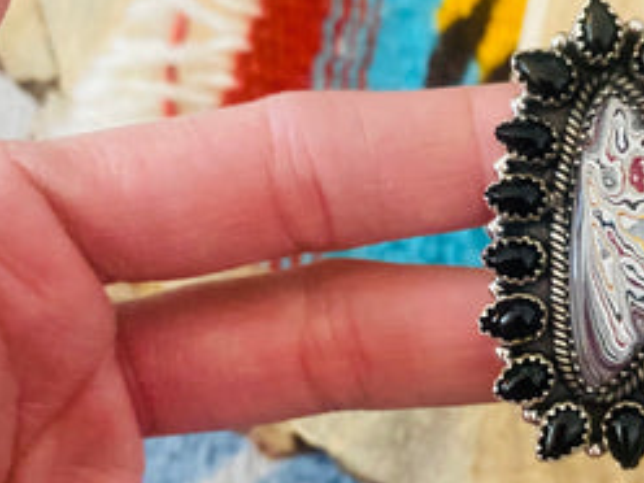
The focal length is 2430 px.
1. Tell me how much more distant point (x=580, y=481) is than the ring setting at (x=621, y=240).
~5.6 cm.
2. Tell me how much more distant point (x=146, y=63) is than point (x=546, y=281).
~8.5 cm.
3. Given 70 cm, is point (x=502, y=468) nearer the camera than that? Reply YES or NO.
YES.
